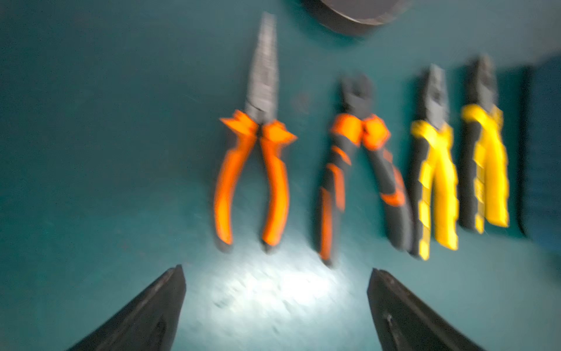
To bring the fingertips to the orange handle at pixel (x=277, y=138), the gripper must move 0.0 inches to the right, 1.6 inches up and 3.1 inches forward.
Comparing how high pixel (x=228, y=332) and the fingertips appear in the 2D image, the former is lower.
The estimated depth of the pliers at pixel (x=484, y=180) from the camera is 8.9 inches.
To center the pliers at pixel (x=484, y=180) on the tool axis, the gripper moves 9.4 inches to the right and 1.0 inches down.
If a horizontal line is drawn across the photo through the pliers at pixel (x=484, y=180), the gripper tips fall below it.
